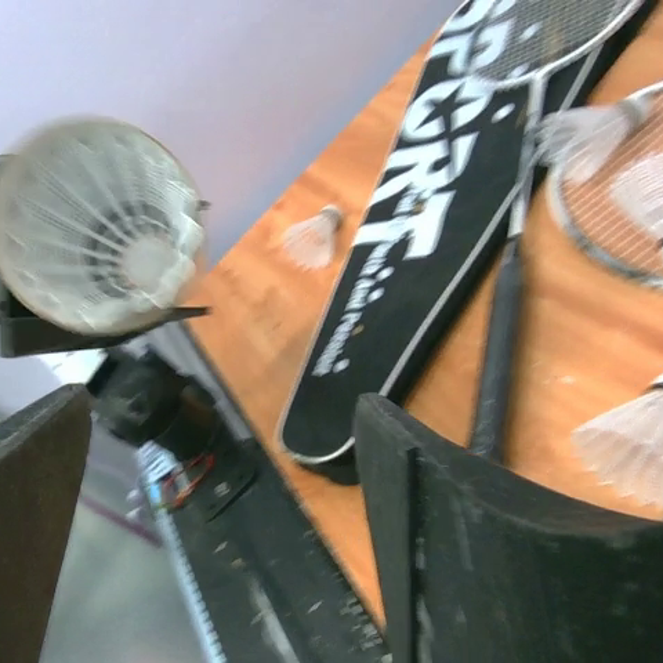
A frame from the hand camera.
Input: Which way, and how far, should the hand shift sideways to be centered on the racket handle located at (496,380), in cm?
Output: right by 18.7
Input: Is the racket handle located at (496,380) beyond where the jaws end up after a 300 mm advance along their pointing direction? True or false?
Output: false
